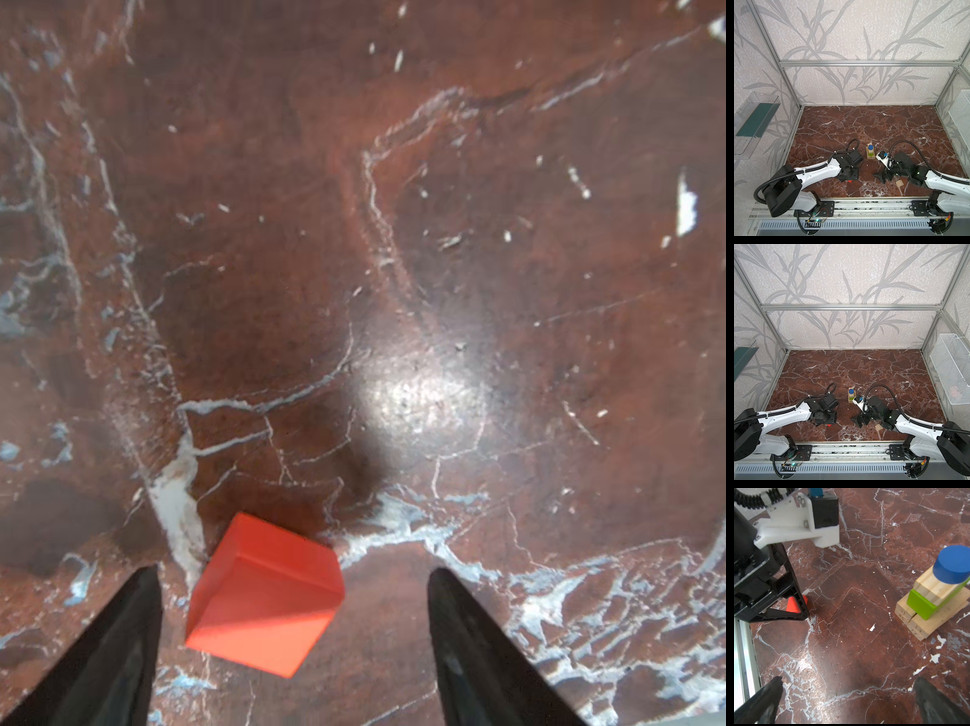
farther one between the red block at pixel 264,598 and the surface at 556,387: surface at 556,387
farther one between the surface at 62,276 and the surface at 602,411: surface at 602,411
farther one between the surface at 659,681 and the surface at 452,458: surface at 659,681
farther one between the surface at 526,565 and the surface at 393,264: surface at 526,565
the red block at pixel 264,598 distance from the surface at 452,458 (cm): 5.9
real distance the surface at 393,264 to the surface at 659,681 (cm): 18.4
